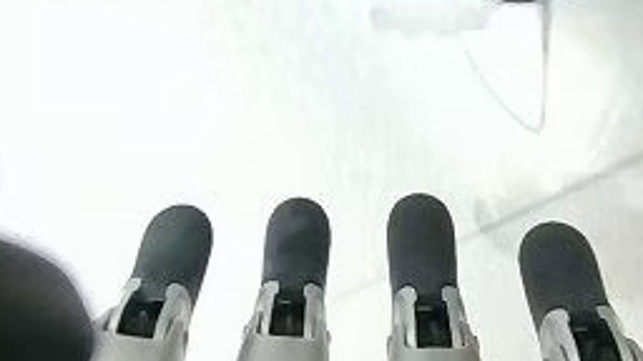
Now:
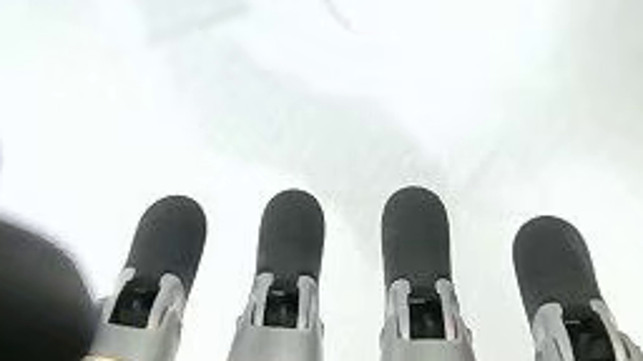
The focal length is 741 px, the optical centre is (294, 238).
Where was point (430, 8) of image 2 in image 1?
[504, 303]
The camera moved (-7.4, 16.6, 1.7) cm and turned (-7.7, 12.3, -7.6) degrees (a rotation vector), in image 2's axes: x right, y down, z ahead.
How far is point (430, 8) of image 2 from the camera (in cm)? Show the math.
Same point in image 1: (504, 303)
Lens distortion: small
With the camera's turn undone = (504, 303) rotated by (7.7, -12.3, 7.6) degrees = (336, 218)
Shift in y = 218 - 8 = 210 px
Pixels from centre = 218 - 238 = -20 px
Depth = (focal length * move down - pixels from centre * move ahead) / shift = (741 * 16.6 - (-20) * 1.7) / 210 = (12300.6 - (-34)) / 210 = 12334.6 / 210 = 58.7 cm
